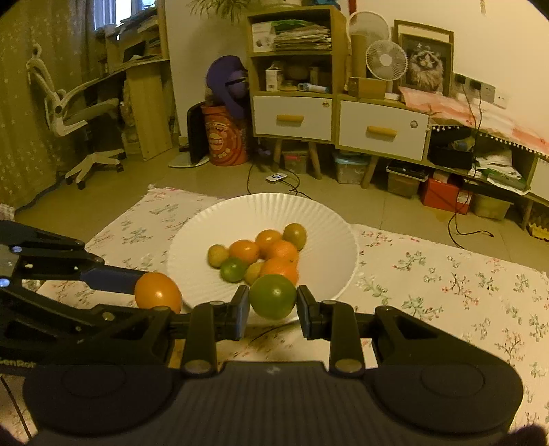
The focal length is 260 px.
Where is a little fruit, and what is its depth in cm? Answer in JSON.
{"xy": [218, 253], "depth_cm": 28.1}
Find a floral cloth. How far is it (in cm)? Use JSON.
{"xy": [481, 315], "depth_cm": 21.3}
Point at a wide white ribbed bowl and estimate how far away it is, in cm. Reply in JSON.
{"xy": [328, 259], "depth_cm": 28.0}
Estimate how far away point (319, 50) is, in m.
0.797
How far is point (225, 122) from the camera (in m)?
1.236
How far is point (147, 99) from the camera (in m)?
1.449
